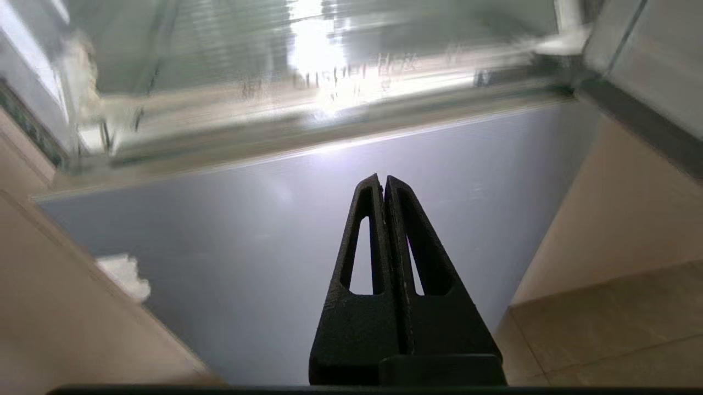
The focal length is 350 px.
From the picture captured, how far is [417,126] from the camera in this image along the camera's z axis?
0.376 metres

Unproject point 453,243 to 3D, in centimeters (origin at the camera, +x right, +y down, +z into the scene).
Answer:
(15.0, 7.0, 53.3)

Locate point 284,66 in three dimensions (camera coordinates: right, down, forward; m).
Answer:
(-0.072, -0.138, 0.373)

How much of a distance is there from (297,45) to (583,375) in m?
1.034

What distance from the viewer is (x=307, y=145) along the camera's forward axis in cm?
36.3

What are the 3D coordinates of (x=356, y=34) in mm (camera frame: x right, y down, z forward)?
(3, -175, 380)

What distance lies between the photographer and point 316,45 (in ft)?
1.232

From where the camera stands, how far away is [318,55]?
37.6 centimetres

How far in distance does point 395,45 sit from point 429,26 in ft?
0.141

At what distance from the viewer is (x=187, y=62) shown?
1.194ft

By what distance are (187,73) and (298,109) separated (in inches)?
4.68

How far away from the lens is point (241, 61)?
37.0 cm

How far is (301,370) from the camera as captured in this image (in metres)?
0.762

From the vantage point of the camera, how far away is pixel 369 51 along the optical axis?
381mm

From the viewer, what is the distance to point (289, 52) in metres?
0.373
